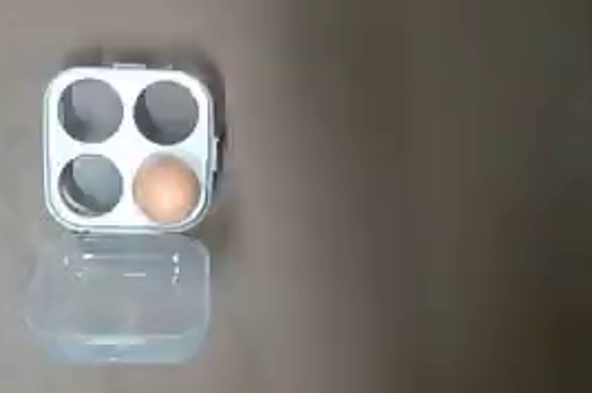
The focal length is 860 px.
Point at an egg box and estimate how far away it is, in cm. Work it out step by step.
Location: (118, 294)
Edge pixels: (48, 209), (205, 218)
Span in pixels = sqrt((205 - 48)^2 + (218 - 209)^2) = 157 px
True span: about 9.9 cm
Distance = focal length * true span / span in pixels = 860 * 9.9 / 157 = 54.2 cm
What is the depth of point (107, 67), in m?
0.521
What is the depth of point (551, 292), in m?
0.602
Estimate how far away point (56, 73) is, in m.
0.550
